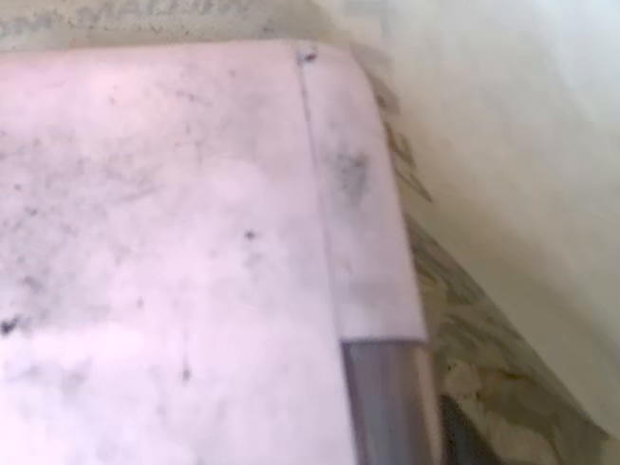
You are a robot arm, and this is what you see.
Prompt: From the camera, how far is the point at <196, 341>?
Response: approximately 84 mm

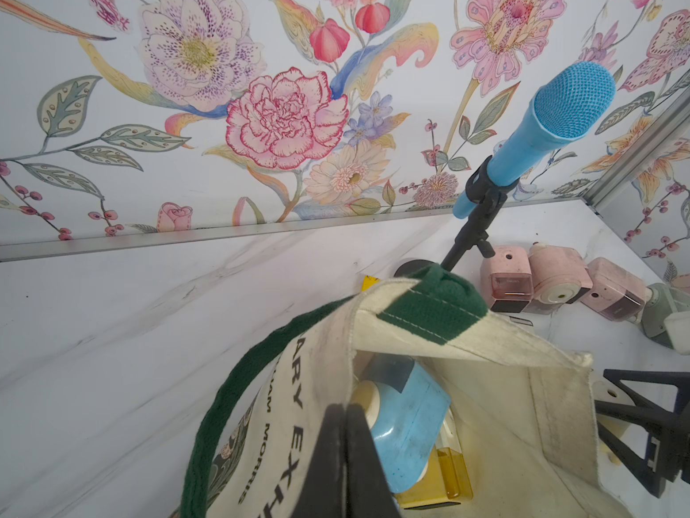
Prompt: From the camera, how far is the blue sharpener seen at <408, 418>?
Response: approximately 223 mm

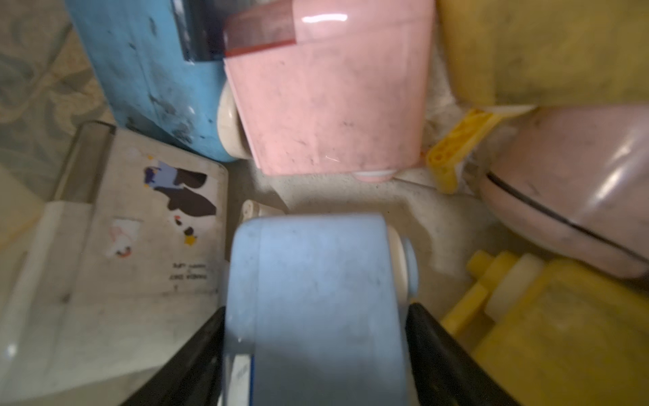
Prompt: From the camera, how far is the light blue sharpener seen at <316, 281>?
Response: approximately 77 mm

